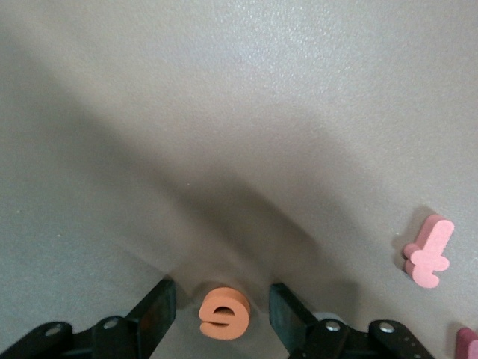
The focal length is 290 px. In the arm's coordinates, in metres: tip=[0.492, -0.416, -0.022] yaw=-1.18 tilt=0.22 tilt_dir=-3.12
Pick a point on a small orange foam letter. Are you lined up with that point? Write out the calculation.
Small orange foam letter: at (225, 312)
Going straight down, the gripper lands at: (223, 292)
Gap right in the image ≈ 0.004 m
Gap up in the image ≈ 0.004 m
Image right, in the arm's axes = (cos(yaw), sin(yaw)) = (cos(-1.18), sin(-1.18)) = (0.381, -0.925)
Image up, in the arm's axes = (-sin(yaw), cos(yaw)) = (0.925, 0.381)
Move = gap right × image right + gap up × image up = 0.004 × (0.381, -0.925) + 0.004 × (0.925, 0.381) = (0.005, -0.002) m
Goal = tip + move = (0.492, -0.416) + (0.005, -0.002) = (0.497, -0.418) m
Distance to move = √(0.005² + (-0.002)²) = 0.005 m
Lined up (within 0.02 m)? 0.005 < 0.02, so yes
